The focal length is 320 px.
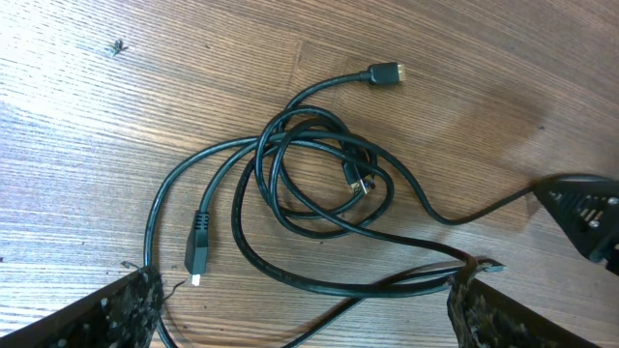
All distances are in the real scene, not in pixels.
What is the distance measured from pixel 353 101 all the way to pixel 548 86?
8.12 inches

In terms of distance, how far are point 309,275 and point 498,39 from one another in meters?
0.263

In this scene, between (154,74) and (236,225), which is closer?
(154,74)

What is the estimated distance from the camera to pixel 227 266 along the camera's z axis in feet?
0.787

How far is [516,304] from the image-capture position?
7.2 cm

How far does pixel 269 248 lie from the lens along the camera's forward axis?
0.810 ft

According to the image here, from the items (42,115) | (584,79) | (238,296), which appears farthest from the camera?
(584,79)

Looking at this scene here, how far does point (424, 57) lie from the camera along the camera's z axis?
257mm

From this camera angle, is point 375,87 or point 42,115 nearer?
point 42,115

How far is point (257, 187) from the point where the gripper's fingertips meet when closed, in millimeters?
147

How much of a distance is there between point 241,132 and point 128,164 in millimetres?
78

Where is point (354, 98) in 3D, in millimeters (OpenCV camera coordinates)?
(35, -60, 246)

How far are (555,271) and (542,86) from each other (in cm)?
20.7

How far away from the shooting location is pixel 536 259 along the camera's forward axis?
33.7 cm

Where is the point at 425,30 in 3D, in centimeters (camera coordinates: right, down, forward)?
(9.3, -11.7, 25.3)

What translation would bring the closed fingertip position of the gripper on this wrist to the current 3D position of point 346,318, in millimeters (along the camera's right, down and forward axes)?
(33, 95, 184)

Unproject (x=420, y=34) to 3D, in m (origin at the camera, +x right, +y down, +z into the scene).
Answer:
(0.089, -0.114, 0.252)

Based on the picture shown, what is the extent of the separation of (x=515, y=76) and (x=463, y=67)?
0.194 feet

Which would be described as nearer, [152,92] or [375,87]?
[152,92]

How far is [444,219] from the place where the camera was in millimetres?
286

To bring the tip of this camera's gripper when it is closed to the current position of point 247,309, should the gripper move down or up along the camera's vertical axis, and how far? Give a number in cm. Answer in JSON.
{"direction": "down", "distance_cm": 7.4}

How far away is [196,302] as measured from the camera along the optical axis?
0.780 feet

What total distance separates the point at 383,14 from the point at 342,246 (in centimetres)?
18.9

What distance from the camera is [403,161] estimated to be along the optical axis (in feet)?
0.880

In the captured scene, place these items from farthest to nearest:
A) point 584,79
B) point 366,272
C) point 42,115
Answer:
point 584,79, point 366,272, point 42,115

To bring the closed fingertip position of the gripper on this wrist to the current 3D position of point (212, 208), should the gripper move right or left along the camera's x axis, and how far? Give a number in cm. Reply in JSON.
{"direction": "left", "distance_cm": 7.1}

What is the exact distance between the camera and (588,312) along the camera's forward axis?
379 mm
